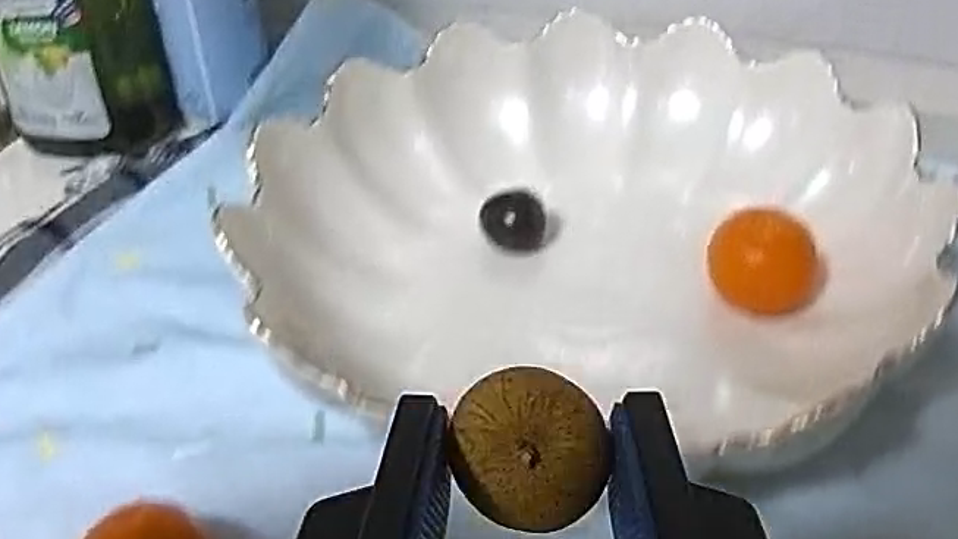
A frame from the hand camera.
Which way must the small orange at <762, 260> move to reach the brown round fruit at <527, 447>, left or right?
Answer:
left
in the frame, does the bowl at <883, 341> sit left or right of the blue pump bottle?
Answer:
right
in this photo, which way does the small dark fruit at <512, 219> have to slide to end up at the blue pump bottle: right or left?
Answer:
left
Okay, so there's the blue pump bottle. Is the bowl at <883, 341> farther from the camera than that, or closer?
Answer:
closer
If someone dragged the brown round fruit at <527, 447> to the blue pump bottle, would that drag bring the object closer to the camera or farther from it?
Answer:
farther
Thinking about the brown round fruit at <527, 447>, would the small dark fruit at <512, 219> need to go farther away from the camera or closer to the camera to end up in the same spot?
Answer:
closer
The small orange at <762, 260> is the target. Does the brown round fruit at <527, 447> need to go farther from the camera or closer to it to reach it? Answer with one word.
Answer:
farther
